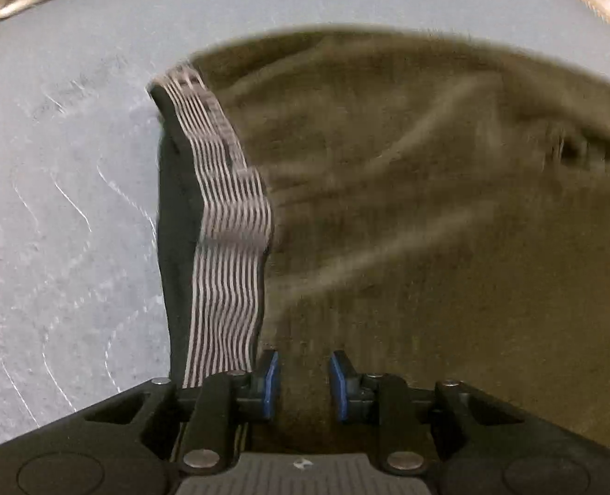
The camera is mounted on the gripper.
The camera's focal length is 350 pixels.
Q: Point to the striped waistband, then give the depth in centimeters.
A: <227, 261>, 16.7 cm
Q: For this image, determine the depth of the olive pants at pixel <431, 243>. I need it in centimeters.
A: 18.7
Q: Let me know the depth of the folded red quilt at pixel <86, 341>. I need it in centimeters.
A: No folded red quilt in view
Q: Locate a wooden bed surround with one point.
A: Wooden bed surround not found
